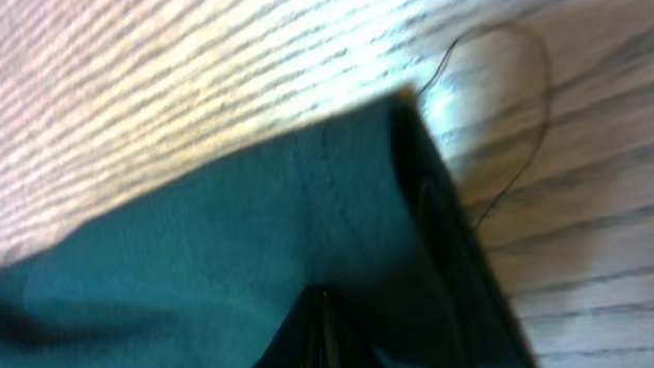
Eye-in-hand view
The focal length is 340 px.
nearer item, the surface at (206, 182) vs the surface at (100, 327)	the surface at (206, 182)
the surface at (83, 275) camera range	0.13 m
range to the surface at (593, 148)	0.06 m
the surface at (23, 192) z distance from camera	0.14 m
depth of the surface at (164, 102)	0.10 m
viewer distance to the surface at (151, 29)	0.09 m
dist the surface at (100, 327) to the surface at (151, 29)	0.12 m
